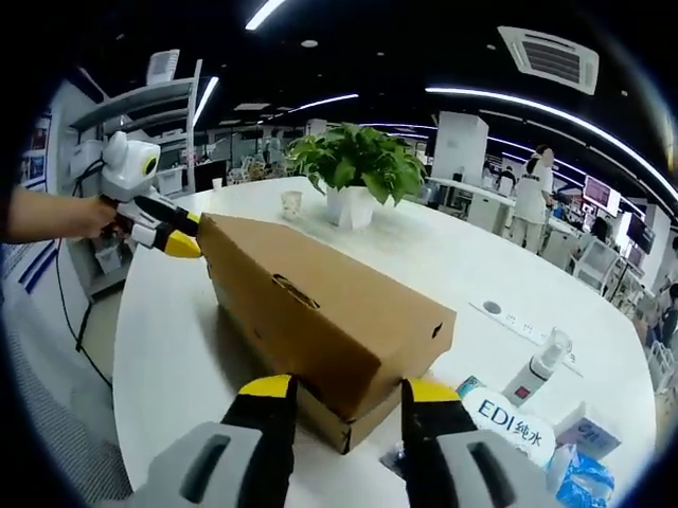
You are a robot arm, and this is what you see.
Question: please estimate depth for the spot at pixel <235, 120>
In meters, please.
Answer: approximately 4.98 m

Question: camera to the spot at pixel <538, 316> distance pls
In meters, please.
Answer: approximately 0.34 m

Question: Check: the spot at pixel <201, 188> nearer than 3 m to camera? Reply YES or NO.
Answer: YES

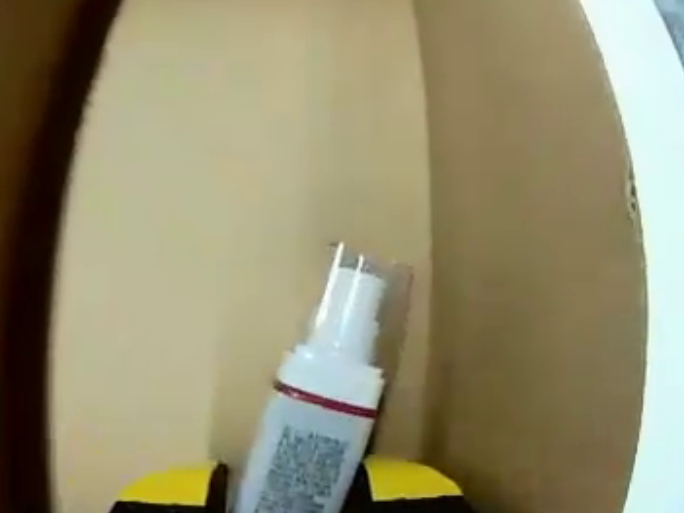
Question: please estimate depth for the spot at pixel <421, 188>
In meters, please.
Answer: approximately 0.14 m

Question: camera to the spot at pixel <416, 469> distance pls
In meters, please.
Answer: approximately 0.10 m

Question: Check: the spot at pixel <112, 408> nearer than 0.05 m to camera? Reply YES or NO.
Answer: NO

